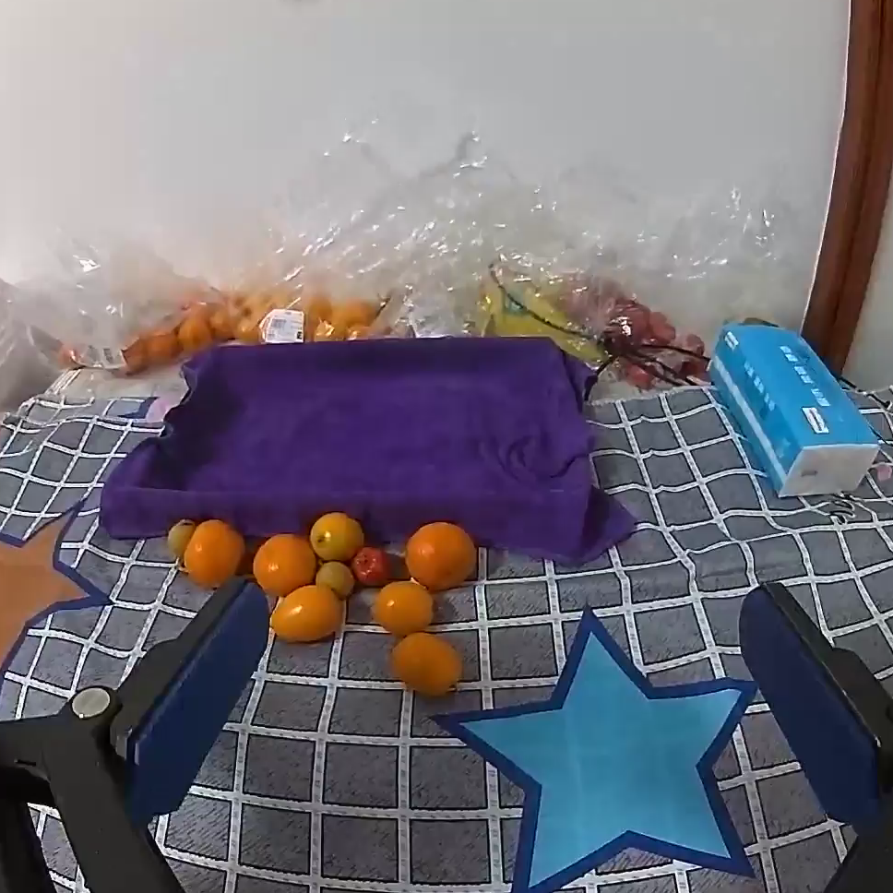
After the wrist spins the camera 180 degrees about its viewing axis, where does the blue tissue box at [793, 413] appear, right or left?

Left.

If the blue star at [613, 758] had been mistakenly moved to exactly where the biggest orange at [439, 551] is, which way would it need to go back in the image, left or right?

Right.

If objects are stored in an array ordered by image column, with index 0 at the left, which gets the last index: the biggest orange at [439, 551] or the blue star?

The blue star.

